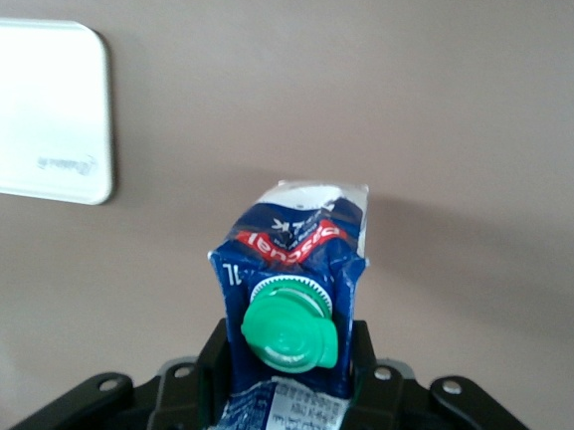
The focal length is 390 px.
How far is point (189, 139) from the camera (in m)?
0.468
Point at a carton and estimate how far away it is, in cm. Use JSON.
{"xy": [295, 251], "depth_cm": 14.2}
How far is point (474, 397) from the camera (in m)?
0.103
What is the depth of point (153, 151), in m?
0.481
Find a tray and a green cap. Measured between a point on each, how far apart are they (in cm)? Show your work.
Tray: at (50, 111), depth ~ 49.6 cm
Green cap: at (289, 330), depth ~ 12.6 cm
Gap in the image plane ~ 37.7 cm
Depth gap = 49.6 - 12.6 = 37.0 cm
Distance = sqrt(gap in the image plane**2 + depth gap**2) = sqrt(37.7**2 + 37.0**2) = 52.8 cm
